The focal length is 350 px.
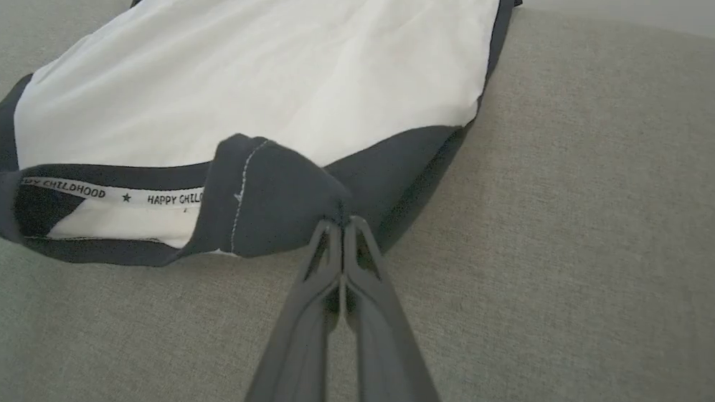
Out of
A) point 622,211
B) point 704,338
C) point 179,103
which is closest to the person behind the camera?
point 704,338

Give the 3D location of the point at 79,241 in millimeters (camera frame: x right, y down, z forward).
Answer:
(-158, 24, 194)

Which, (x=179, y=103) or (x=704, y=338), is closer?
(x=704, y=338)

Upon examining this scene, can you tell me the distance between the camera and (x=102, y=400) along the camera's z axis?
17.8 centimetres

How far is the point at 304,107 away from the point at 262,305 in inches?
5.07

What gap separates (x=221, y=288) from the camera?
0.646 ft

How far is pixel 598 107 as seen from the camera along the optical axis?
257 millimetres

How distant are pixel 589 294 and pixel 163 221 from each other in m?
0.231

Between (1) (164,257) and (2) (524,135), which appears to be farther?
(2) (524,135)

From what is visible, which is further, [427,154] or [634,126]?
[634,126]

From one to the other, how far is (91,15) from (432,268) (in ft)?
1.402

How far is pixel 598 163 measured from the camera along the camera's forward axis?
229 mm

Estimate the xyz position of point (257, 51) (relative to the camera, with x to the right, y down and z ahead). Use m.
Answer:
(-0.079, -0.117, 0.267)

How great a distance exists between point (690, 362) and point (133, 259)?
0.290 m

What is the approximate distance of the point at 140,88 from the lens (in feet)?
0.831

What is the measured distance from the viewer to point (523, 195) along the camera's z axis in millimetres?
217

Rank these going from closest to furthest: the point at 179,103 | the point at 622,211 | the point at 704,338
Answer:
the point at 704,338 < the point at 622,211 < the point at 179,103

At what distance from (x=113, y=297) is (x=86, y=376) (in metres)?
0.042

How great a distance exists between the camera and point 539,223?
20.7 centimetres

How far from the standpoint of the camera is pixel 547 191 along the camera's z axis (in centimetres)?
21.8

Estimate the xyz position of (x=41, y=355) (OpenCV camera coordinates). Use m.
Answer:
(-0.177, 0.087, 0.188)

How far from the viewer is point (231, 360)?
0.182 metres

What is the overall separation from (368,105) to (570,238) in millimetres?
141
